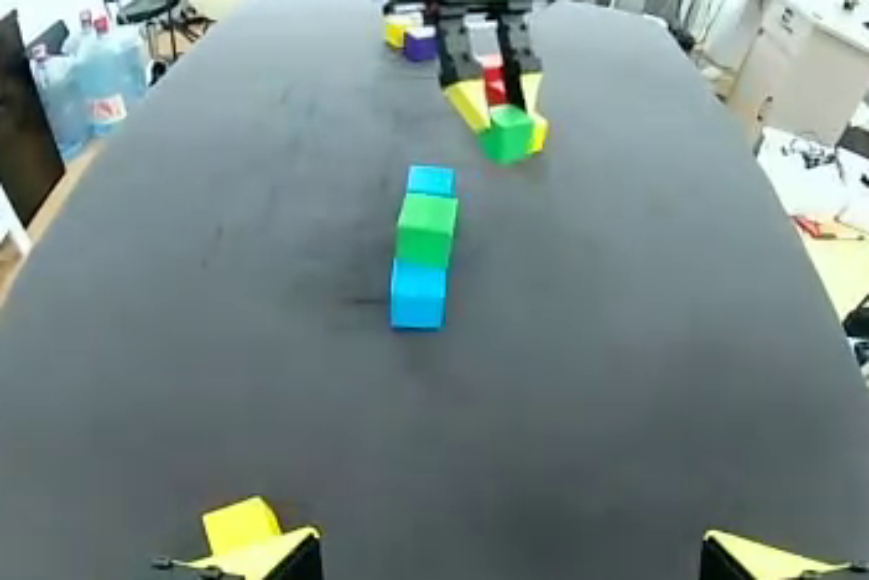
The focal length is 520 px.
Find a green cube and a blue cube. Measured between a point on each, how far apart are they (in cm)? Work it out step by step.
Green cube: at (427, 224), depth: about 27.8 cm
Blue cube: at (417, 286), depth: about 29.0 cm
Difference in the image plane: about 3.4 cm
Depth difference = 29.0 - 27.8 = 1.2 cm
Straight-line distance = sqrt(difference in the image plane^2 + depth difference^2) = sqrt(3.4^2 + 1.2^2) = 3.6 cm
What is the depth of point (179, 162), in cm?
36.6
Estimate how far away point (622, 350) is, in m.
0.327
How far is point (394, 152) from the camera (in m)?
0.406
